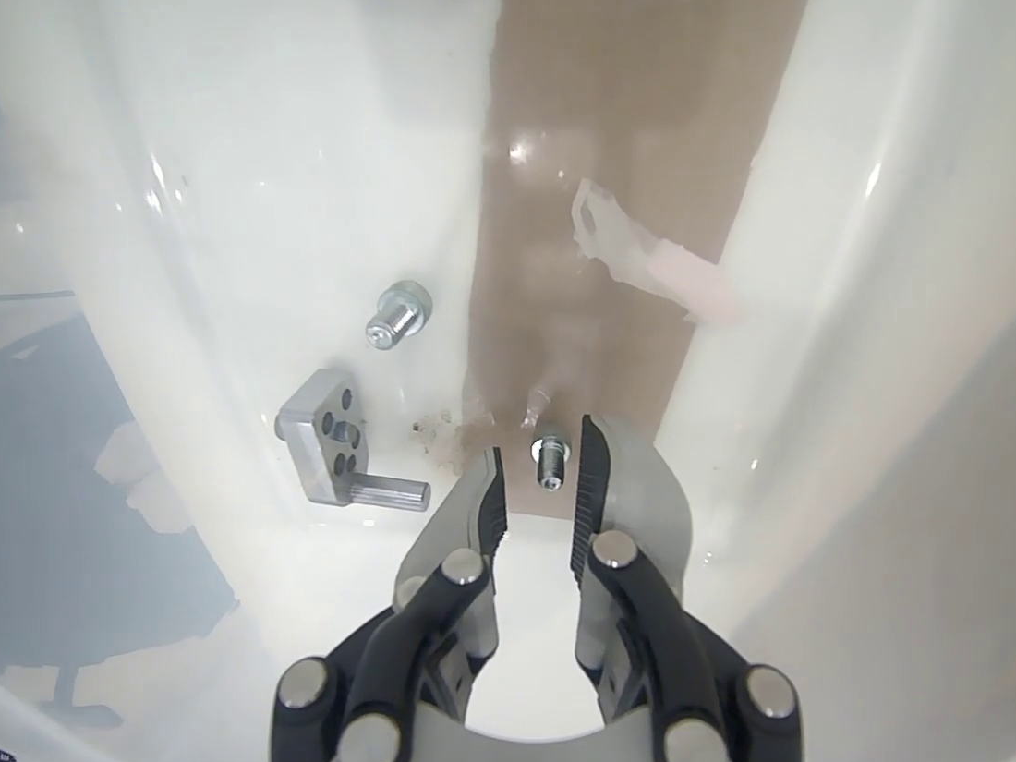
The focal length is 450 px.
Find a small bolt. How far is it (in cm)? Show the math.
Position in the image: (552, 465)
Edges: (547, 434), (559, 488)
Apparent span = √((559 - 547)² + (488 - 434)²) = 55 px
True span ≈ 1.7 cm
Depth = focal length × true span / apparent span = 450 × 1.7 / 55 = 13.9 cm
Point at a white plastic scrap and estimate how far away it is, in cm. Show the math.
Position in the image: (651, 260)
Edges: (571, 208), (735, 319)
Apparent span = √((735 - 571)² + (319 - 208)²) = 198 px
True span ≈ 5.0 cm
Depth = focal length × true span / apparent span = 450 × 5.0 / 198 = 11.4 cm
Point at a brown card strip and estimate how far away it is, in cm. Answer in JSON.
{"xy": [605, 167], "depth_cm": 9.5}
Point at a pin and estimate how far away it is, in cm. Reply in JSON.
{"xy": [390, 492], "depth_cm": 14.3}
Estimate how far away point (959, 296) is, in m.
0.108
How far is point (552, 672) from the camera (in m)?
0.247
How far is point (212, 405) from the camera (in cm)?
14.0
